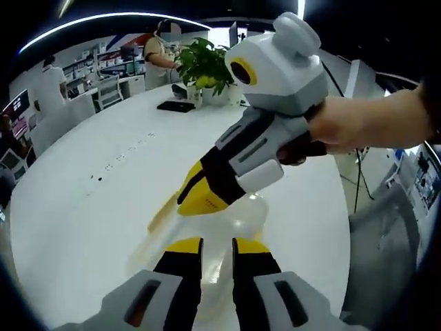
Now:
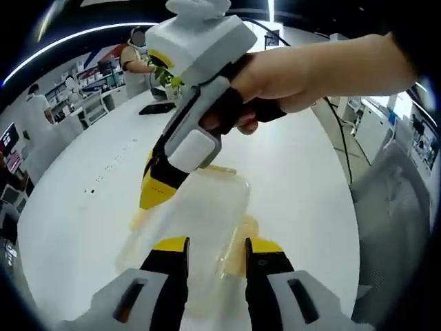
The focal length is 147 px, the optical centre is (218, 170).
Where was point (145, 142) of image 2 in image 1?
[161, 139]
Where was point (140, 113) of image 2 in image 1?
[158, 107]
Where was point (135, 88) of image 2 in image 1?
[154, 80]
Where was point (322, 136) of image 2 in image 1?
[332, 164]
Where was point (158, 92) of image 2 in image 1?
[178, 90]
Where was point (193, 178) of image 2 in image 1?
hidden
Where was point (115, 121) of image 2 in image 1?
[131, 110]
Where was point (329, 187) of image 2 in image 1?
[332, 214]
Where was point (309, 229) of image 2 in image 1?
[309, 251]
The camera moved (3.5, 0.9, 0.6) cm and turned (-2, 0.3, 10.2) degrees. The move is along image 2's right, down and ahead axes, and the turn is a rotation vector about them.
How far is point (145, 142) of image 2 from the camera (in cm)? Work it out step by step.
Same point in image 1: (161, 139)
Lens distortion: too large to triangulate
Depth ≈ 38.4 cm
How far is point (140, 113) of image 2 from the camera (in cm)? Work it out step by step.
Same point in image 1: (158, 107)
Lens distortion: too large to triangulate
Depth ≈ 56.4 cm
